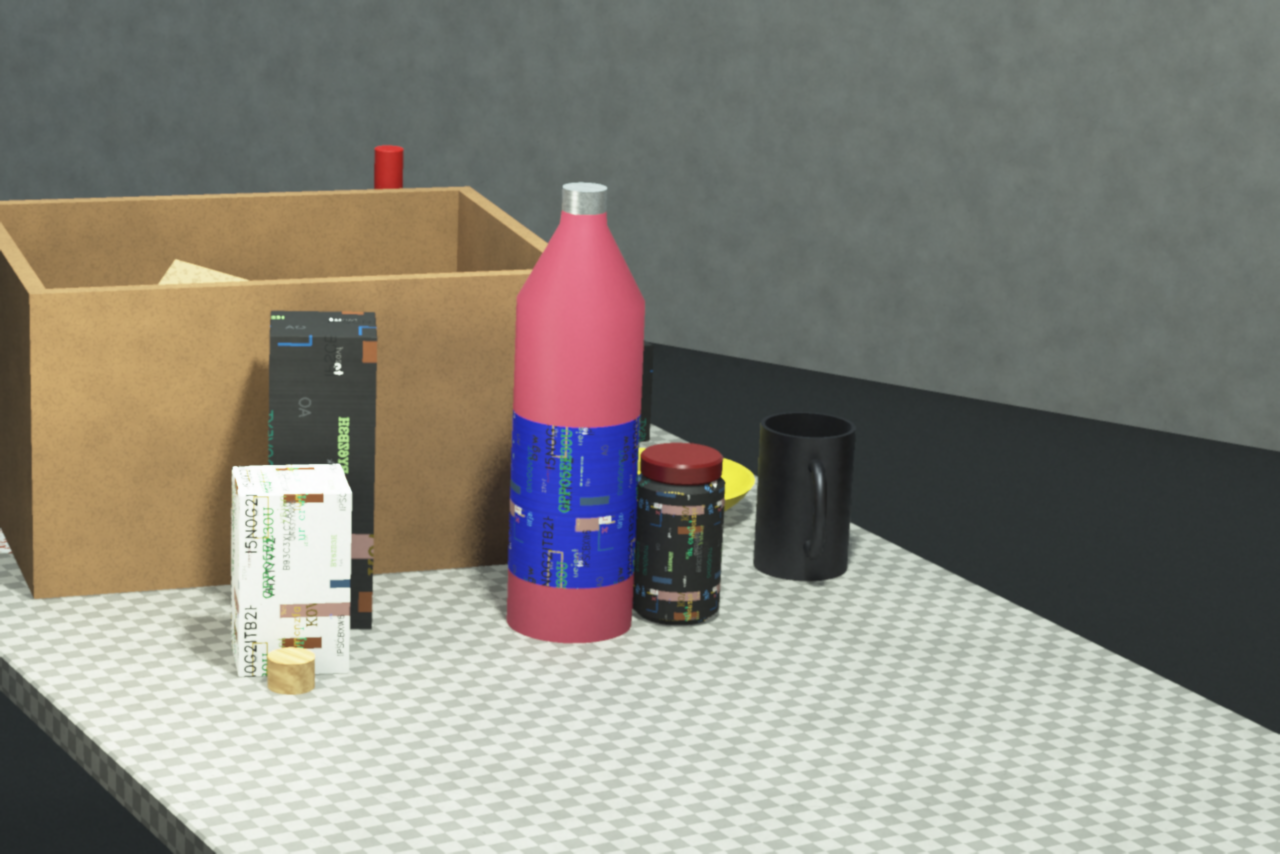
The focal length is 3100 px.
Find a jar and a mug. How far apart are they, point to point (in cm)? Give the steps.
Jar: pixel (679, 534), depth ≈ 215.2 cm
Mug: pixel (804, 496), depth ≈ 226.2 cm
Difference across the image ≈ 9.6 cm
Depth difference = 226.2 − 215.2 = 11.0 cm
Total distance = √(difference across the image² + depth difference²) = √(9.6² + 11.0²) = 14.6 cm
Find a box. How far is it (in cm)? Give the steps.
Location: (290, 565)
Edges: (290, 647), (292, 466)
Span in the image = √((292 − 290)² + (647 − 466)²) = 181 px
Real span ≈ 12.0 cm
Depth = focal length × real span ÷ span in the image = 3100 × 12.0 ÷ 181 = 205.5 cm
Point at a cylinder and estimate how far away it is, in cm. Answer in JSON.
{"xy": [291, 671], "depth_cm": 201.4}
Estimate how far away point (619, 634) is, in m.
2.151
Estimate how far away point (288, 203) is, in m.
2.454
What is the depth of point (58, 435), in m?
2.146
